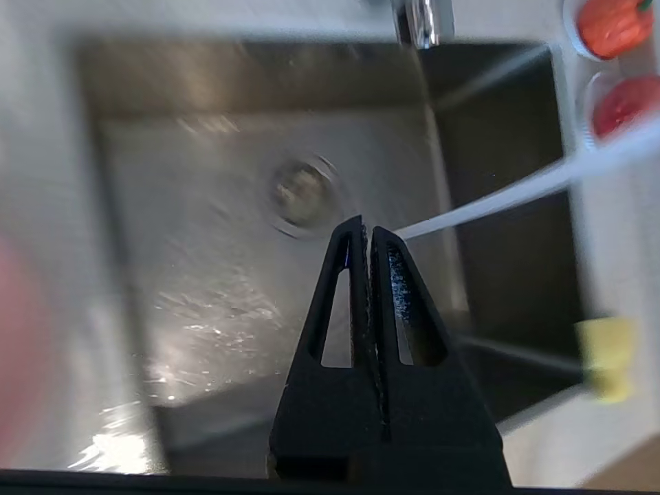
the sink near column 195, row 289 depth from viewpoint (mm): 518
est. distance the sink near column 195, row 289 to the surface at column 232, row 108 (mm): 211
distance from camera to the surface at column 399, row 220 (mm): 676
